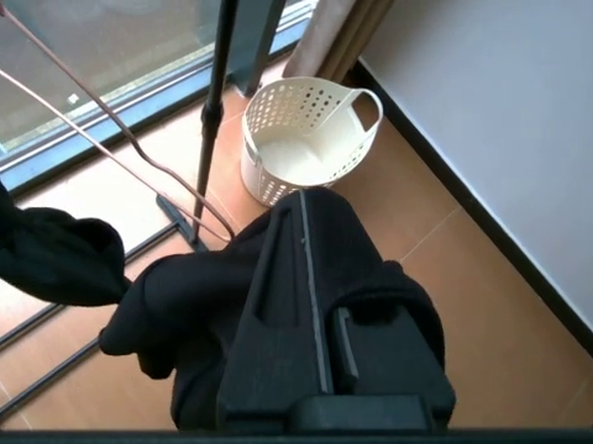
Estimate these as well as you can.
What's the distance to the point at (457, 135) from the camera position? Tell me briefly. Roughly 1.51m from the viewpoint.
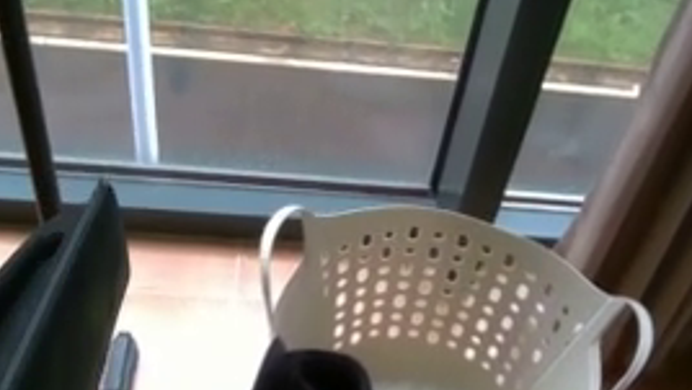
What's the distance to the point at (78, 166) from the camera position? Tell me briefly. Roughly 1.47m from the viewpoint.
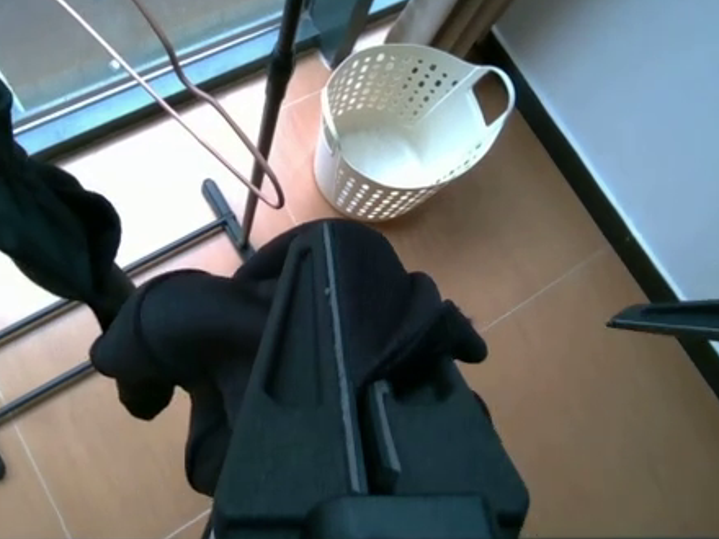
What's the distance to the point at (468, 188) from the camera position? Tell me briefly. Roughly 1.58m from the viewpoint.
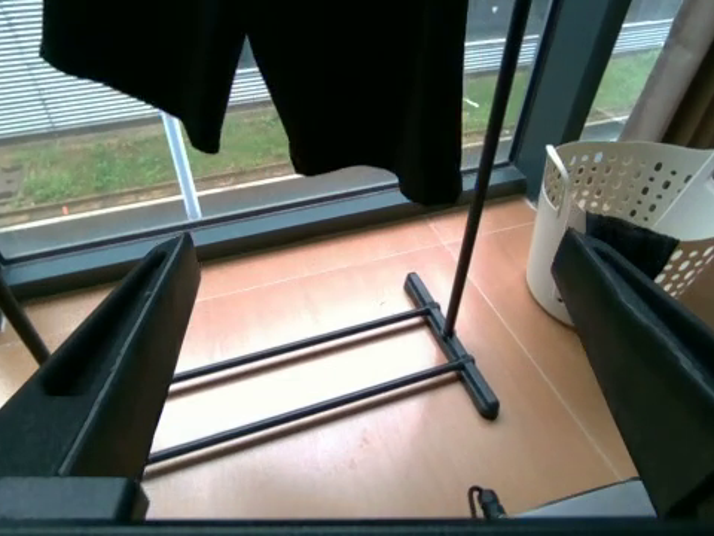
What's the distance to the point at (243, 198) from the camera position? Tell me briefly. Roughly 1.29m from the viewpoint.
